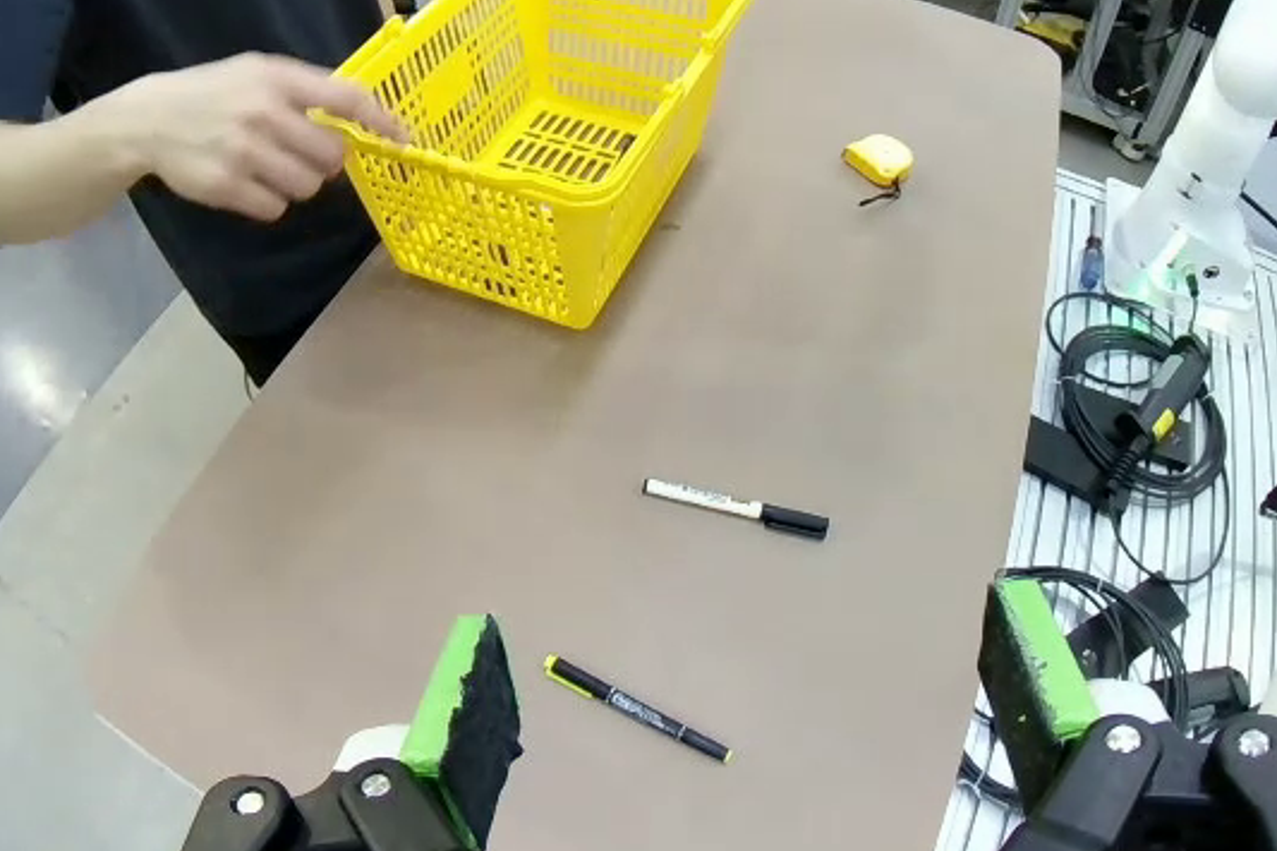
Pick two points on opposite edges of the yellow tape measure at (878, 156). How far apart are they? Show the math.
True size ≈ 6.5 cm
Endpoints: (857, 139), (906, 178)
Apparent size = √((906 − 857)² + (178 − 139)²) = 63 px
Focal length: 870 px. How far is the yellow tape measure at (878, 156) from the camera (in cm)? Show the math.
Depth = focal length × true size ÷ apparent size = 870 × 6.5 ÷ 63 = 89.8 cm
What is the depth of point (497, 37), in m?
0.792
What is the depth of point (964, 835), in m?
0.598
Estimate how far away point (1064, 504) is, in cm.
80.3
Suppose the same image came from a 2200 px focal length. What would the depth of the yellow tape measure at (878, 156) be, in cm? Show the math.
Depth = focal length × true size ÷ apparent size = 2200 × 6.5 ÷ 63 = 227.0 cm
